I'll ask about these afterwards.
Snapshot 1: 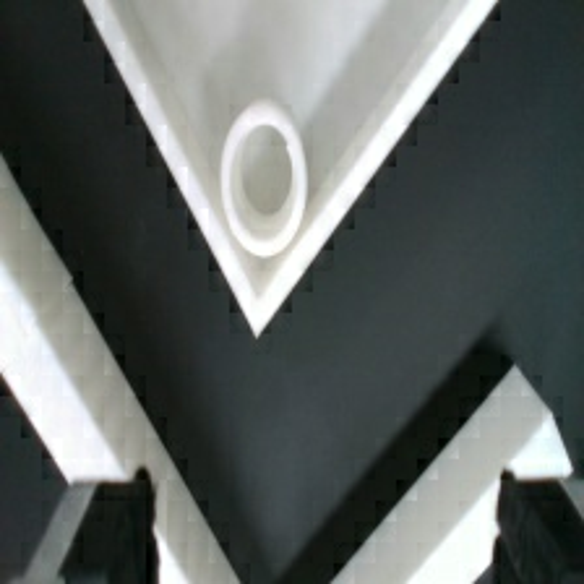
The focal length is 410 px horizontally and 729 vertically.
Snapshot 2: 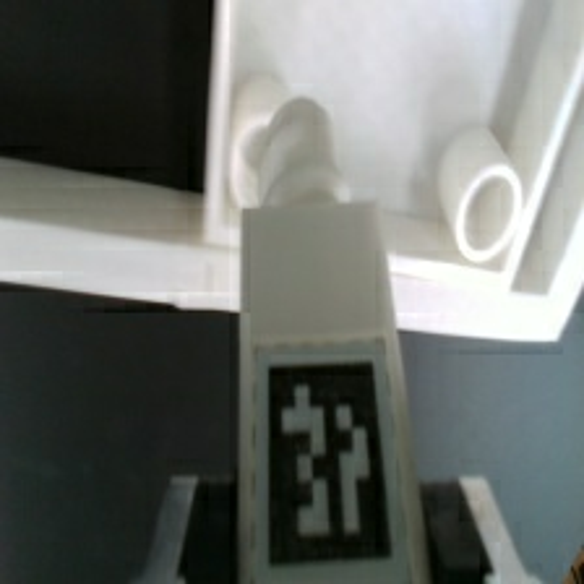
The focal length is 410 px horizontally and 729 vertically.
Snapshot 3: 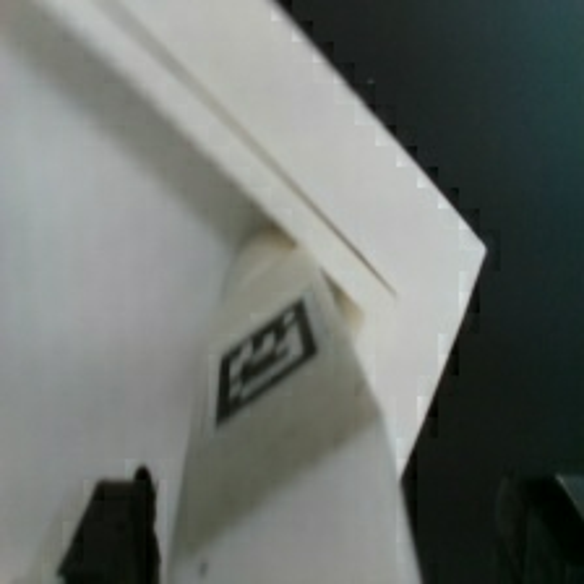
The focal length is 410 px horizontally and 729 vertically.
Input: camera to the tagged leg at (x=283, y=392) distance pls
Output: 74 mm
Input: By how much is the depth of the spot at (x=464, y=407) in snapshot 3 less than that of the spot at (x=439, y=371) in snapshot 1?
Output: 41 mm
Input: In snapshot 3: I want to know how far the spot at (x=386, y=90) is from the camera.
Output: 139 mm
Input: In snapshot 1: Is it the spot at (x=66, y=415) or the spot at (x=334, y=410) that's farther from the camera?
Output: the spot at (x=334, y=410)
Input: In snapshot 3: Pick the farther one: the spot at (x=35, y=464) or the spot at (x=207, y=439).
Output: the spot at (x=35, y=464)
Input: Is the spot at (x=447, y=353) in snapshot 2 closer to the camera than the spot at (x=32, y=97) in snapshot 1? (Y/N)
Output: N
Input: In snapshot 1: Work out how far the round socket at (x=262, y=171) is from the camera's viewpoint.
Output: 184 mm
